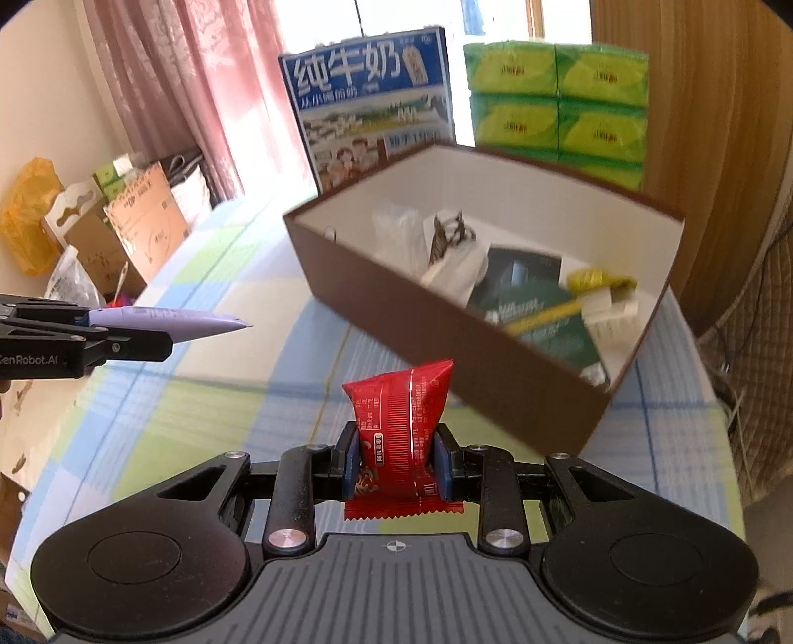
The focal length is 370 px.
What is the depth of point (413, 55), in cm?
38.8
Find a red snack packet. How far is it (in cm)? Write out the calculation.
Location: (397, 405)
Opposite edges: (394, 372), (404, 516)
Apparent size = √((404 - 394)² + (516 - 372)²) = 144 px
Real size ≈ 5.0 cm
Distance = focal length · real size / apparent size = 370 · 5.0 / 144 = 12.8 cm
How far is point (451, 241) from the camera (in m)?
0.467
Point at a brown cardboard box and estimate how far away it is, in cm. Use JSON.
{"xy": [560, 211], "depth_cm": 38.3}
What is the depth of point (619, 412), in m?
0.282
